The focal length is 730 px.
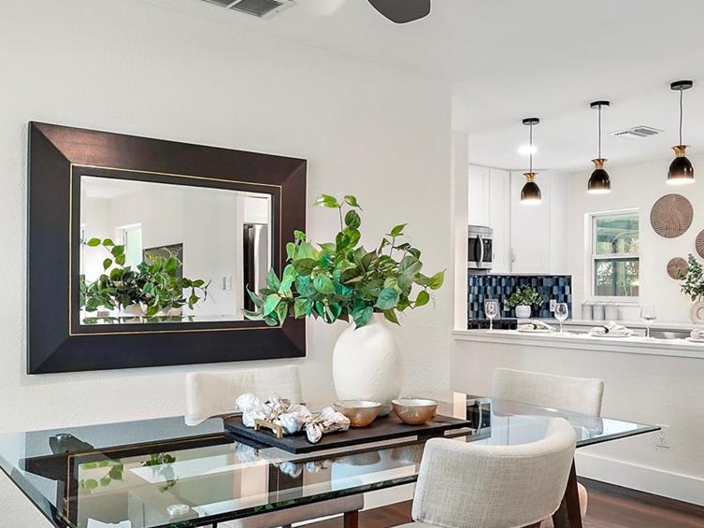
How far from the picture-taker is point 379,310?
2210 millimetres

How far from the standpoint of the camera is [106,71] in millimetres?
3069

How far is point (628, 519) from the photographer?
12.0ft

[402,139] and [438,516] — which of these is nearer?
[438,516]

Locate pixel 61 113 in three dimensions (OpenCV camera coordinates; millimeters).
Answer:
(-1164, -598, 2940)

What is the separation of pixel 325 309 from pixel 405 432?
1.45 ft

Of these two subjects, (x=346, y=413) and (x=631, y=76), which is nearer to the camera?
(x=346, y=413)

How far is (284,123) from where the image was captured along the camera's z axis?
3.61 meters

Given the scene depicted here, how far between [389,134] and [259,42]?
35.2 inches

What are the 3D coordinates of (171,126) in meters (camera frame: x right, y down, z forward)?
(-0.80, -0.60, 3.23)

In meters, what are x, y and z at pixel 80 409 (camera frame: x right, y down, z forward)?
(-1.11, 0.60, 2.94)

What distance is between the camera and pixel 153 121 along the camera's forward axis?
3.18 meters

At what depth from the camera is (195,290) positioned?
325cm

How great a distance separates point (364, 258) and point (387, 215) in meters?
1.84

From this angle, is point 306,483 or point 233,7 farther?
point 233,7

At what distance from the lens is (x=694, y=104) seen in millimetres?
4810

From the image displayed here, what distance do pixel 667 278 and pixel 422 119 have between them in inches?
143

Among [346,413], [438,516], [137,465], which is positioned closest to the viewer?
[438,516]

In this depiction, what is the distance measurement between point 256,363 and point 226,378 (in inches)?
29.3

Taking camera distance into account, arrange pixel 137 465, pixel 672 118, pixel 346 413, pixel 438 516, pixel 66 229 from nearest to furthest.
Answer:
pixel 438 516 < pixel 137 465 < pixel 346 413 < pixel 66 229 < pixel 672 118

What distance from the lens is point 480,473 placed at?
145 centimetres

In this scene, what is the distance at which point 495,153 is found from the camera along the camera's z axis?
21.1ft

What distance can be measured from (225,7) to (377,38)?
80cm
